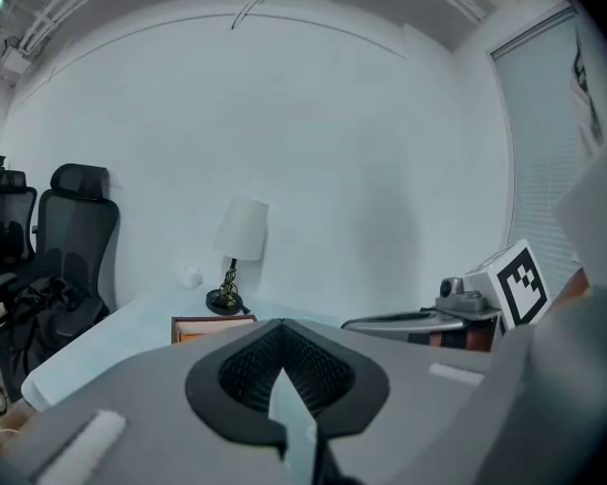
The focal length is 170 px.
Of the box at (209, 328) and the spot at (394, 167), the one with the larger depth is the spot at (394, 167).
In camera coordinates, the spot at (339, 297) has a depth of 684 millimetres.
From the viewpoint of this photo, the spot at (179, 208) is 548 millimetres away.
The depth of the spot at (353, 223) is 646 millimetres.
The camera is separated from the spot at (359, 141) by 601 millimetres.
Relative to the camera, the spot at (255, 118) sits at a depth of 539 millimetres.
